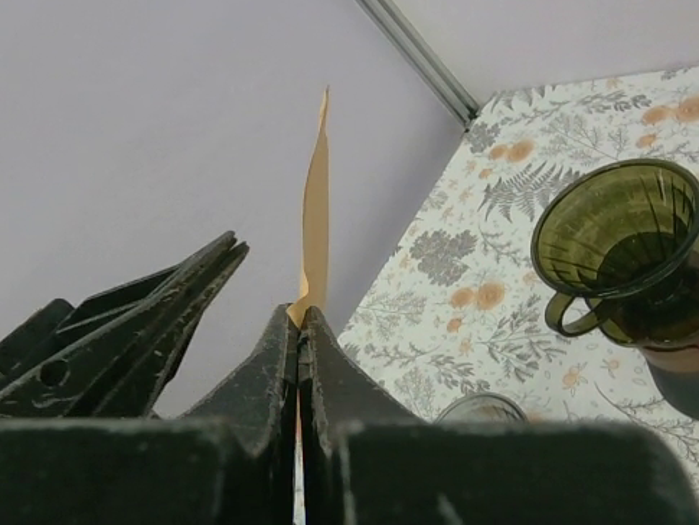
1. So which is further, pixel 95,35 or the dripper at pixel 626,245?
Pixel 95,35 is the more distant one.
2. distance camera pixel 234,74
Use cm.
That's 76.6 centimetres.
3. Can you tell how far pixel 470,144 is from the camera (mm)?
Somewhere near 903 millimetres.
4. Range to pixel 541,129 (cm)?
Depth: 80.8 centimetres.
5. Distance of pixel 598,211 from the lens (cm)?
Looks like 41.0 centimetres.
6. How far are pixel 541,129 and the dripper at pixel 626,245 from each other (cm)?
That's roughly 43.7 centimetres.
